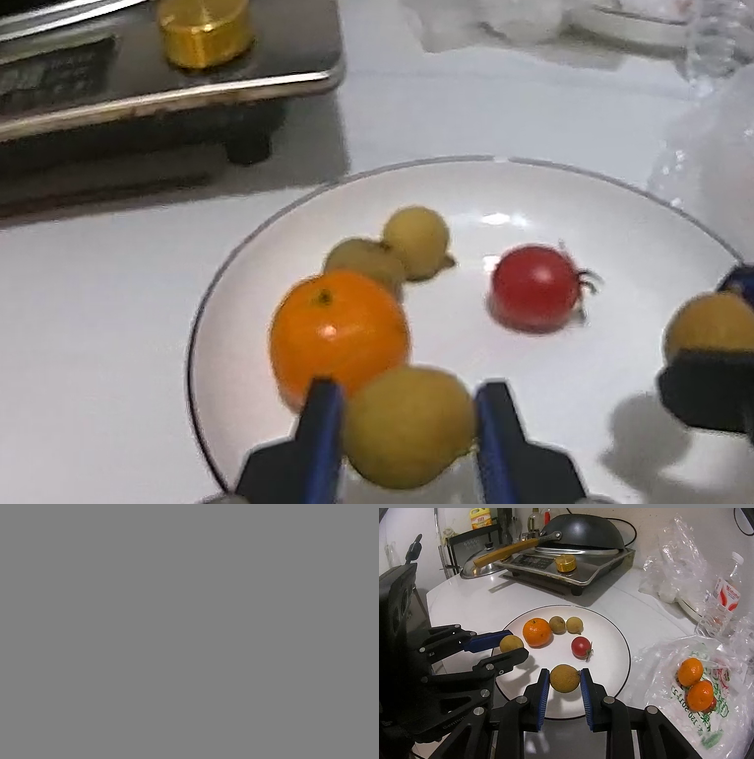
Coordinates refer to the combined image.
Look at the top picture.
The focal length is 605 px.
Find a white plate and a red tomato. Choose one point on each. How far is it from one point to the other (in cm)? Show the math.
White plate: pixel (616, 215), depth ≈ 21.7 cm
Red tomato: pixel (533, 289), depth ≈ 18.3 cm
Difference in the image plane ≈ 4.7 cm
Depth difference = 21.7 − 18.3 = 3.4 cm
Total distance = √(difference in the image plane² + depth difference²) = √(4.7² + 3.4²) = 5.8 cm
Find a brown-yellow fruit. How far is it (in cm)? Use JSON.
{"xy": [410, 427], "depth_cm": 10.5}
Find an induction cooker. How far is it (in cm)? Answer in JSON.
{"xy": [133, 86], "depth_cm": 22.6}
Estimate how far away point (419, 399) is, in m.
0.108
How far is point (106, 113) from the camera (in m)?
0.222
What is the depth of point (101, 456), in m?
0.163
